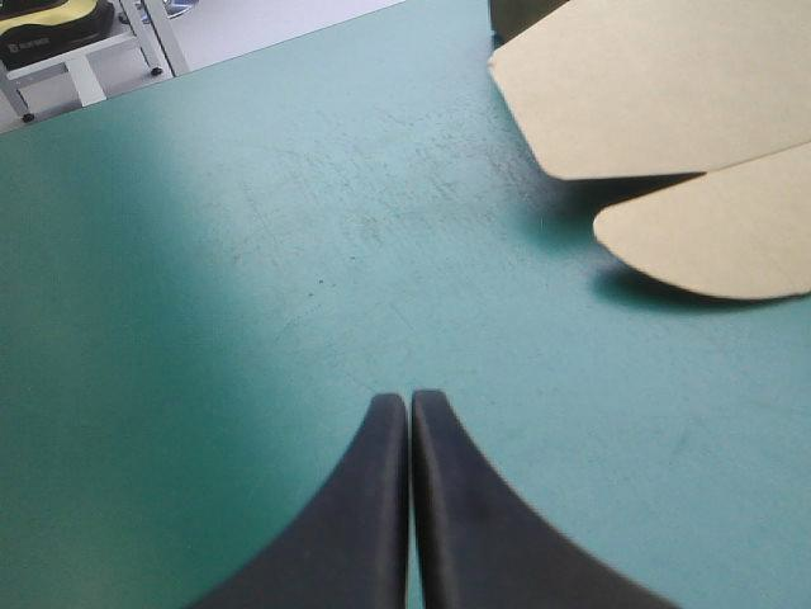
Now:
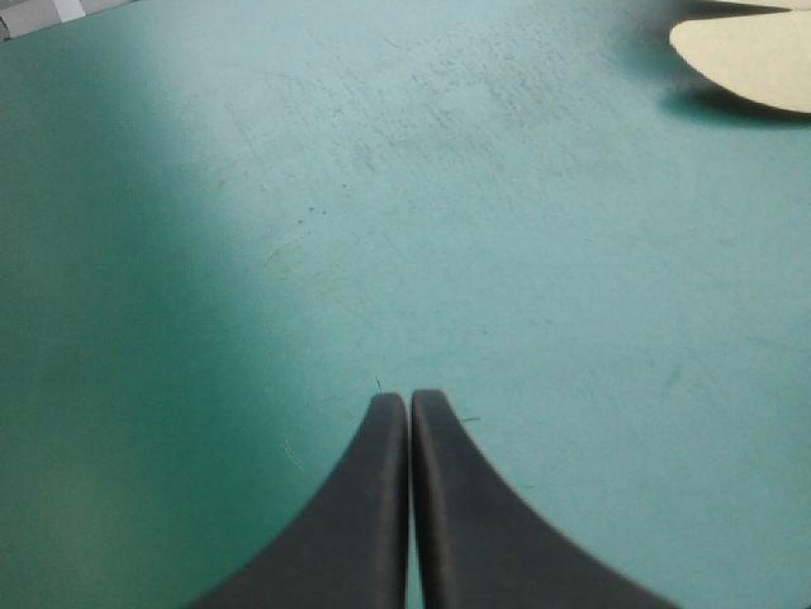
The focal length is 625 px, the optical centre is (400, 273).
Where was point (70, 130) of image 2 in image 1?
[90, 210]
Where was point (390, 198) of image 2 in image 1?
[397, 269]
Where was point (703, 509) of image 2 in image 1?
[717, 581]
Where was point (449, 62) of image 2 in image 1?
[450, 136]
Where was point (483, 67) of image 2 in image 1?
[483, 140]
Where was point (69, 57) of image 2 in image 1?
[88, 140]
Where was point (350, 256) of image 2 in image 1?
[359, 328]
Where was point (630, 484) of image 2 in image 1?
[643, 556]
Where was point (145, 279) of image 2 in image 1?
[161, 356]
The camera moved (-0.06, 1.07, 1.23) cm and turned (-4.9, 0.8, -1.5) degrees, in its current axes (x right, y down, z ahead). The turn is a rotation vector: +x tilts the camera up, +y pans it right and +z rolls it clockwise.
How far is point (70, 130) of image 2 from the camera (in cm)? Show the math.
Same point in image 1: (90, 210)
Lens distortion: small
With the camera's turn undone = (90, 210) rotated by (4.9, -0.8, 1.5) degrees = (77, 146)
Parallax in y = 146 - 130 = 16 px
Pixels from centre = 146 - 273 = -127 px
Depth = (focal length × move down - pixels from centre × move ahead) / parallax = (625 × 1.07 - (-127) × 1.23) / 16 = (668.75 - (-156.21)) / 16 = 824.96 / 16 = 51.6 cm
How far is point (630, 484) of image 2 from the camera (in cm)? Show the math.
Same point in image 1: (643, 556)
Lens distortion: small
With the camera's turn undone = (643, 556) rotated by (4.9, -0.8, 1.5) degrees = (618, 498)
Parallax in y = 498 - 484 = 14 px
Pixels from centre = 498 - 273 = 225 px
Depth = (focal length × move down - pixels from centre × move ahead) / parallax = (625 × 1.07 - 225 × 1.23) / 14 = (668.75 - 276.75) / 14 = 392 / 14 = 28.0 cm
